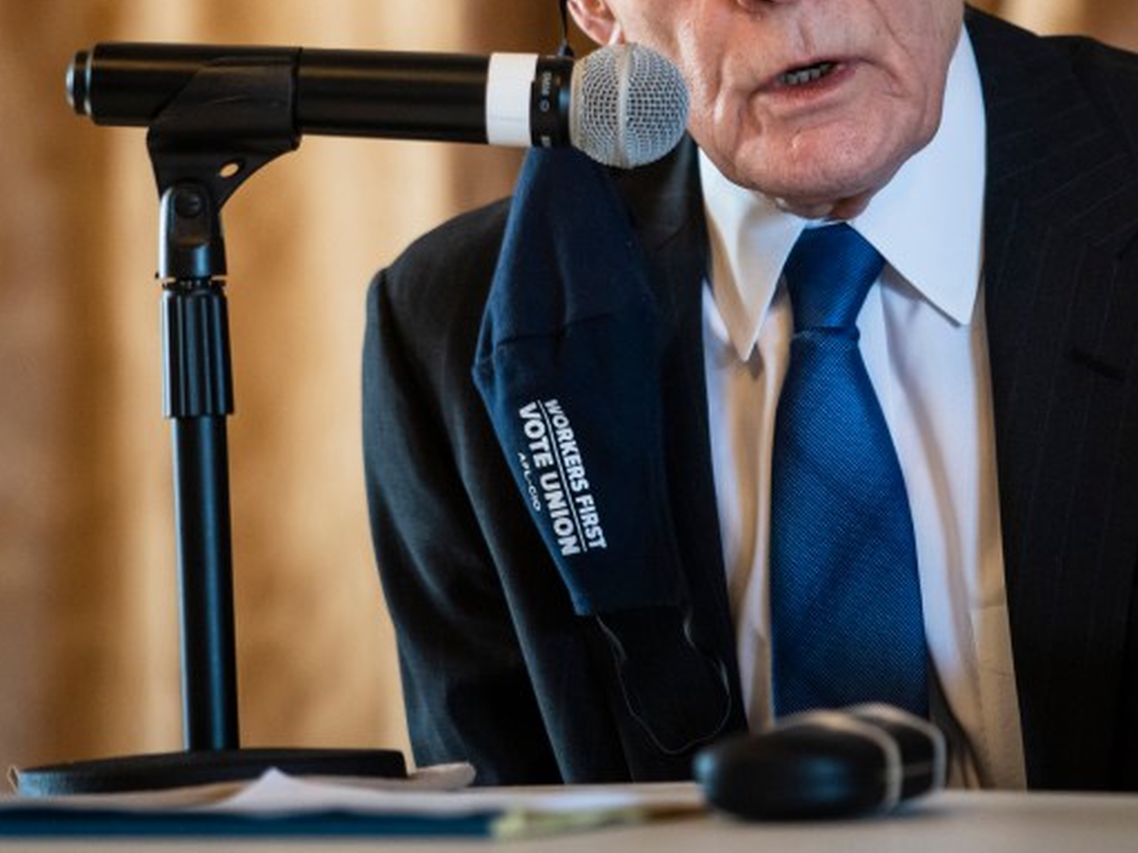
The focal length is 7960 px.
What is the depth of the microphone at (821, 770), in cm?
270.5
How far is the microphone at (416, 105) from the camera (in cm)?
287.3
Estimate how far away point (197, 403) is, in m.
2.86
